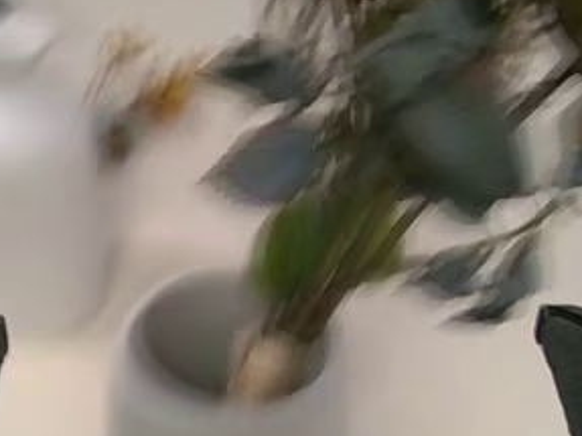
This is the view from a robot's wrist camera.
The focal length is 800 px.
Q: How far off is point [295, 351] from whoever took this picture? No need to be exact.
A: 8 inches
Q: What depth would a depth sensor at the camera report for point [412, 128]? No need to be exact.
A: 6 inches
Q: How far does point [420, 124] lie from the point of view of this shot? No need to be exact.
A: 6 inches
Q: Report the depth value at point [138, 96]. No need to be exact.
A: 22 inches
Q: In this picture, how far from the camera is point [59, 124]? No need to be exact.
A: 13 inches
Q: Need depth of point [341, 236] from the camera. No need to be exact.
A: 7 inches
